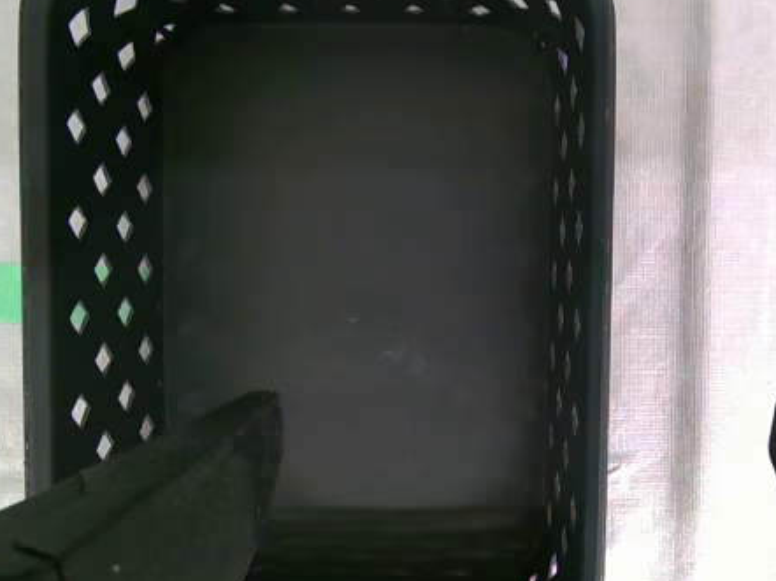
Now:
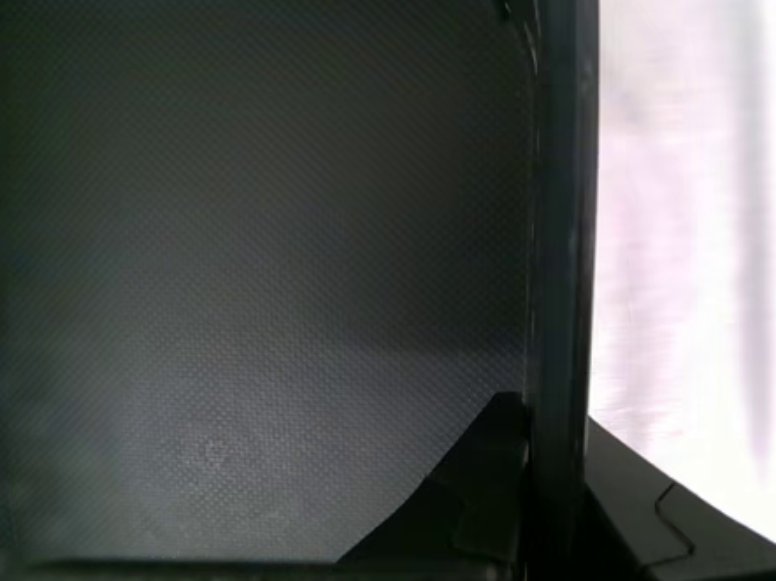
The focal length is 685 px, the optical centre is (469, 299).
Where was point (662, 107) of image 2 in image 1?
hidden
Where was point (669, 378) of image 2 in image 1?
hidden
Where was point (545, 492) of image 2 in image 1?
on the gripper
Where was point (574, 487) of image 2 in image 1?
on the gripper
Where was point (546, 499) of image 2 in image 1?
on the gripper
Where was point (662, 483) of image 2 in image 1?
on the gripper
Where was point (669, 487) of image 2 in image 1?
on the gripper
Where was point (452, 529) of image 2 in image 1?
on the gripper
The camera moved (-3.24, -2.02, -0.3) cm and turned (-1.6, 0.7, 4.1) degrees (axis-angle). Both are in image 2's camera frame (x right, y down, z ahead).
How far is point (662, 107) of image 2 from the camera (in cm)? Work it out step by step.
In image 1: hidden, so can't triangulate
Depth by eye ≈ 21.0 cm
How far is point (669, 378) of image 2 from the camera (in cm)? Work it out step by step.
In image 1: hidden, so can't triangulate
Depth by eye ≈ 21.7 cm
